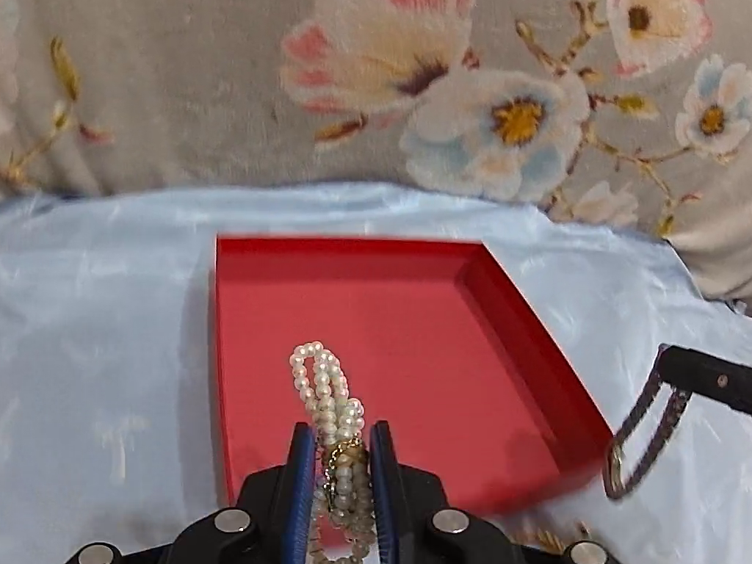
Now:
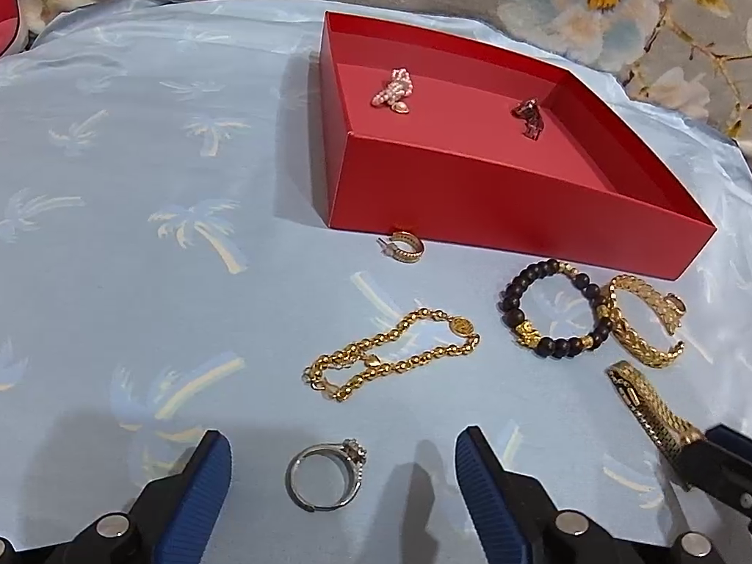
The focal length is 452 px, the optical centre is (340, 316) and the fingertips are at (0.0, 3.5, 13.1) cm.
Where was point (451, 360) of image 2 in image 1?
out of view
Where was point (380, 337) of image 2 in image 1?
out of view
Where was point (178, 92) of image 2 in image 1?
[79, 366]
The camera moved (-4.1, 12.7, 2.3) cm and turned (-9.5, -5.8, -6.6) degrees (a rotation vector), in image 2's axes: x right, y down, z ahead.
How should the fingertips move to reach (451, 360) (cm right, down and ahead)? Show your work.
In image 1: out of view, so can't triangulate
Estimated depth ≈ 16.4 cm
Right of the camera = (x - centre x) × depth / focal length = (451 - 340) × 16.4 / 452 = 4.0 cm
Down from the camera = (y - centre y) × depth / focal length = (360 - 316) × 16.4 / 452 = 1.6 cm
Offset = (right, down, depth) - fingertips = (4.0, 1.6, 16.4) - (0.0, 3.5, 13.1) = (4.0, -1.9, 3.3) cm
Between the fingers? no
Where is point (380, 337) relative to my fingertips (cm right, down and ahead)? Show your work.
In image 1: out of view, so can't triangulate
Estimated depth ≈ 16.4 cm
Right of the camera = (x - centre x) × depth / focal length = (380 - 340) × 16.4 / 452 = 1.5 cm
Down from the camera = (y - centre y) × depth / focal length = (337 - 316) × 16.4 / 452 = 0.8 cm
Offset = (right, down, depth) - fingertips = (1.5, 0.8, 16.4) - (0.0, 3.5, 13.1) = (1.5, -2.7, 3.3) cm
Between the fingers? no
